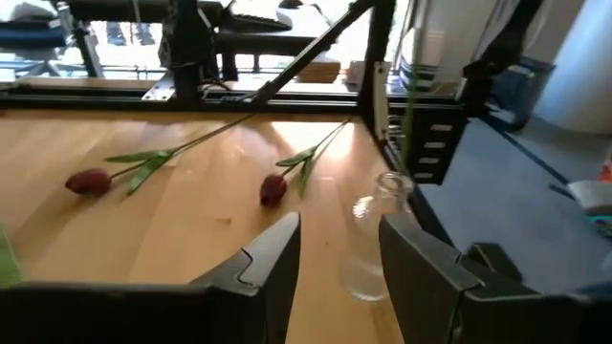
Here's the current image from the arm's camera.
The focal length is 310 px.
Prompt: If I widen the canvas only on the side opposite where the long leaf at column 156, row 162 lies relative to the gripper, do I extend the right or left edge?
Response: right

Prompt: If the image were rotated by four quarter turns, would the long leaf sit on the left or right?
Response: left

